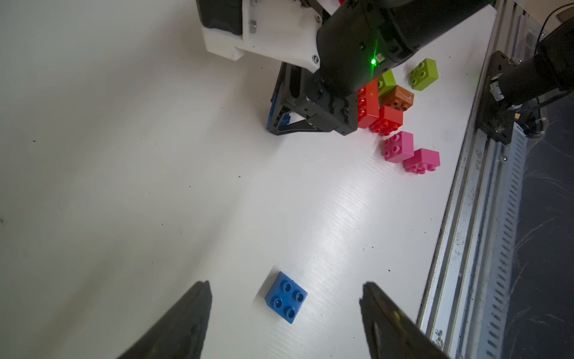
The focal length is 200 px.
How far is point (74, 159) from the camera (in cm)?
20.0
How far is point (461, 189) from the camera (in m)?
0.32
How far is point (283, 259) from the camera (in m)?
0.23
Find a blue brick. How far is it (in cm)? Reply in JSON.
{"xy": [285, 297], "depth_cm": 20.7}
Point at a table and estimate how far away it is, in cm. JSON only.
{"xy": [124, 186], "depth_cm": 20.5}
